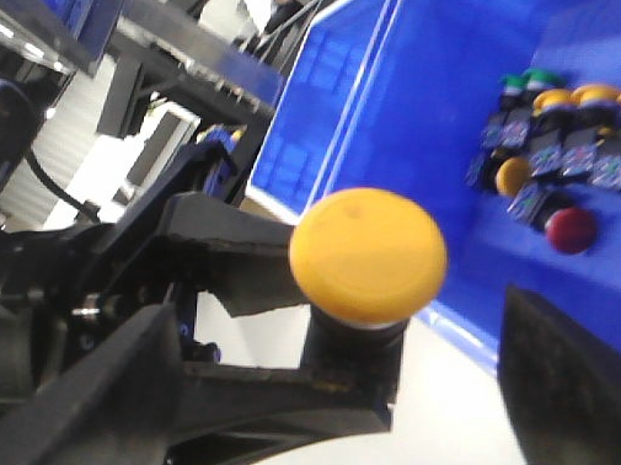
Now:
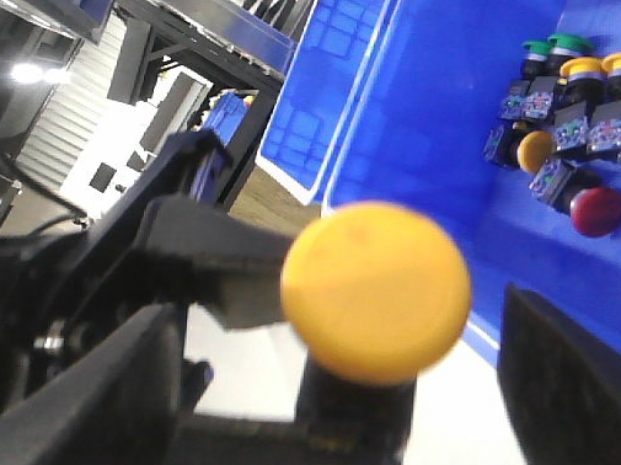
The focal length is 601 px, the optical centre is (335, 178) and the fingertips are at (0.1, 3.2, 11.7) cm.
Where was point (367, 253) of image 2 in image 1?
[361, 224]
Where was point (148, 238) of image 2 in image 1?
[168, 226]
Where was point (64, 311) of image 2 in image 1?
[96, 288]
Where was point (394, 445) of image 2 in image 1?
[384, 393]
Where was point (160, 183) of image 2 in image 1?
[175, 185]
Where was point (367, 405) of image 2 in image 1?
[360, 363]
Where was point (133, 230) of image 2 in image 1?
[154, 222]
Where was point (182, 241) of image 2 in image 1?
[199, 229]
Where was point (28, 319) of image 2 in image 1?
[67, 291]
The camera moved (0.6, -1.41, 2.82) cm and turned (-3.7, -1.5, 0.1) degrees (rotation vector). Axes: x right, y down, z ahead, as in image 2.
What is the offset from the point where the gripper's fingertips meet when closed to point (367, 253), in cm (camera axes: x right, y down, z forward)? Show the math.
In image 1: (361, 224)
Lens distortion: small
Without the rotation = (361, 224) rotated by (3.7, 1.5, -0.1) degrees = (377, 185)
Parallax in y = 185 - 253 = -68 px
Pixels from centre = 185 - 178 = 7 px
Depth = (focal length × move down - pixels from centre × move ahead) / parallax = (601 × (-1.41) - 7 × 2.82) / (-68) = (-847.41 - 19.74) / (-68) = -867.15 / (-68) = 12.8 cm
Right of the camera = (x - centre x) × depth / focal length = (367 - 335) × 12.8 / 601 = 0.7 cm
Down from the camera = (y - centre y) × depth / focal length = (253 - 178) × 12.8 / 601 = 1.6 cm
Offset = (right, down, depth) - fingertips = (0.7, 1.6, 12.8) - (0.1, 3.2, 11.7) = (0.6, -1.6, 1.1) cm
Between the fingers? no
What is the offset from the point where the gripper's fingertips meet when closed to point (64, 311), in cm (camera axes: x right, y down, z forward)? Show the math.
In image 1: (96, 288)
Lens distortion: small
Without the rotation = (96, 288) rotated by (3.7, 1.5, -0.1) degrees = (116, 248)
Parallax in y = 248 - 311 = -63 px
Pixels from centre = 248 - 178 = 70 px
Depth = (focal length × move down - pixels from centre × move ahead) / parallax = (601 × (-1.41) - 70 × 2.82) / (-63) = (-847.41 - 197.4) / (-63) = -1044.81 / (-63) = 16.6 cm
Right of the camera = (x - centre x) × depth / focal length = (64 - 335) × 16.6 / 601 = -7.5 cm
Down from the camera = (y - centre y) × depth / focal length = (311 - 178) × 16.6 / 601 = 3.7 cm
Offset = (right, down, depth) - fingertips = (-7.5, 3.7, 16.6) - (0.1, 3.2, 11.7) = (-7.6, 0.5, 4.9) cm
Between the fingers? no
